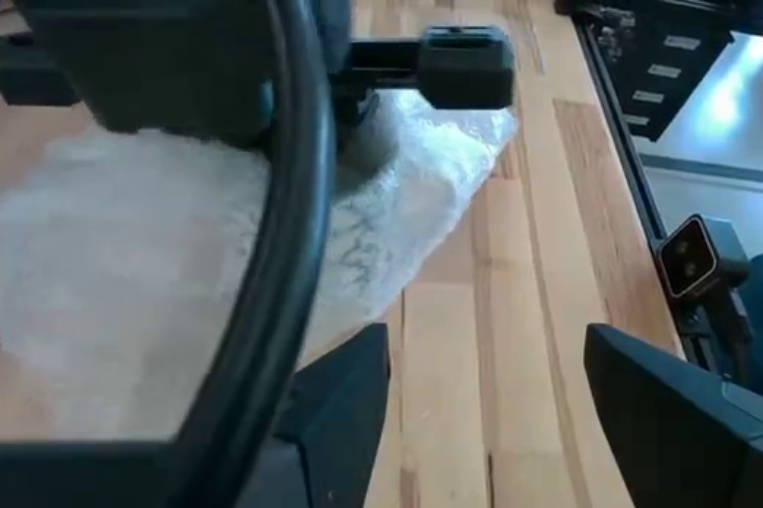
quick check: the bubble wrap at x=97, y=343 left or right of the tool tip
left

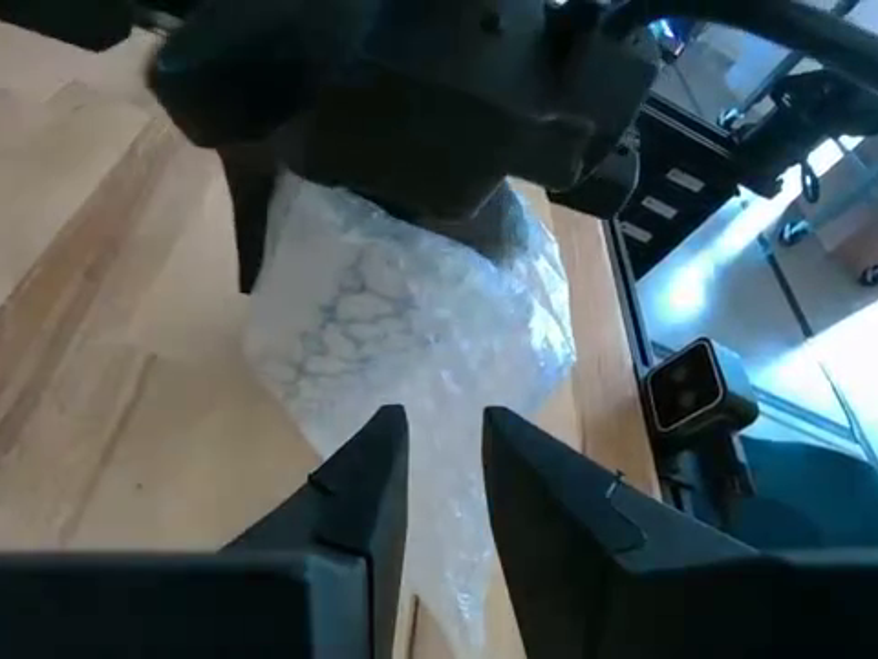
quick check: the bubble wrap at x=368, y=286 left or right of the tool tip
left

